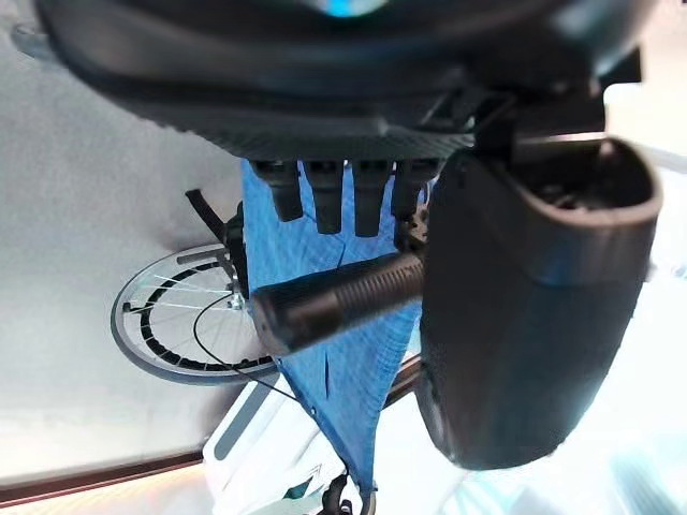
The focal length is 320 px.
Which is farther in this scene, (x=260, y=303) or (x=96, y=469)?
(x=96, y=469)

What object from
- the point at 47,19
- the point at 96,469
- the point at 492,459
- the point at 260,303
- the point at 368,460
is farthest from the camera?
the point at 96,469

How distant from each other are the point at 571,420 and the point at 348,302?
7.4cm

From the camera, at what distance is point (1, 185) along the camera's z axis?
1.856ft

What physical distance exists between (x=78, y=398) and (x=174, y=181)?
25.75 inches

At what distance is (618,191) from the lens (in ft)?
0.167

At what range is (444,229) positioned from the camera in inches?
2.65

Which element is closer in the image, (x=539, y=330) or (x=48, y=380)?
(x=539, y=330)

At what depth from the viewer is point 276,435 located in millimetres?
1146

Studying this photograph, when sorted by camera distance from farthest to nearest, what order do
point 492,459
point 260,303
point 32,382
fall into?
point 32,382 → point 260,303 → point 492,459

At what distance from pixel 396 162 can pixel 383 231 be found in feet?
0.252

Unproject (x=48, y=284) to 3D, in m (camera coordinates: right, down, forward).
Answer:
(-0.665, 0.035, 0.697)

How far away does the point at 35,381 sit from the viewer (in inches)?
30.62

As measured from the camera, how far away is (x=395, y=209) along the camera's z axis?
129 mm

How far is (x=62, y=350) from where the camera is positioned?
784 mm

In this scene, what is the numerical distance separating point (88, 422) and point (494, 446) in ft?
4.071

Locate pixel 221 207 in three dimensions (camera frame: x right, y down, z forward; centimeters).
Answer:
(-36.0, -16.1, 85.6)

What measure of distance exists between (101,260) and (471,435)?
0.903 metres

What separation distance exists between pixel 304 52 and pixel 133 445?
4.641 ft

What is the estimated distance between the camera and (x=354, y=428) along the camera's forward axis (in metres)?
0.251

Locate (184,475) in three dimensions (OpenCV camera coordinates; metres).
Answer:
(-0.659, 0.782, 1.227)

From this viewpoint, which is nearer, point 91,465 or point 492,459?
point 492,459

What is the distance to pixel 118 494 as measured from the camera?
3.429 ft
